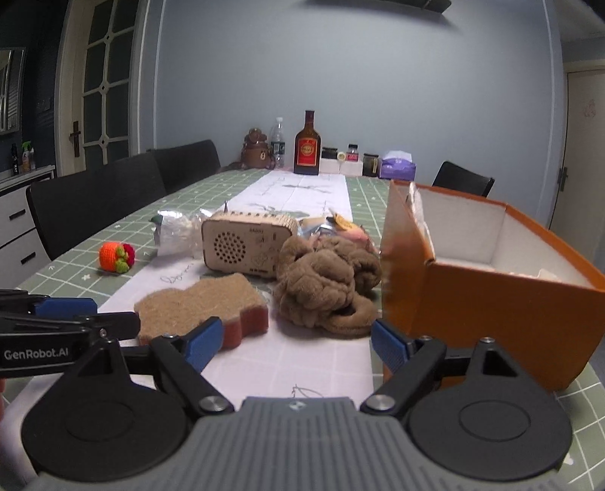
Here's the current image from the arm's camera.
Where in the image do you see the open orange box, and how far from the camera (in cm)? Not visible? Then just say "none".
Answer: x=491, y=301, 15 centimetres
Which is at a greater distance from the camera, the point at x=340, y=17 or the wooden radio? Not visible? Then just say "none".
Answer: point at x=340, y=17
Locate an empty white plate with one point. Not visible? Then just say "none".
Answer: none
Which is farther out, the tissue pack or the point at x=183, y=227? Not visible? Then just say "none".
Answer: tissue pack
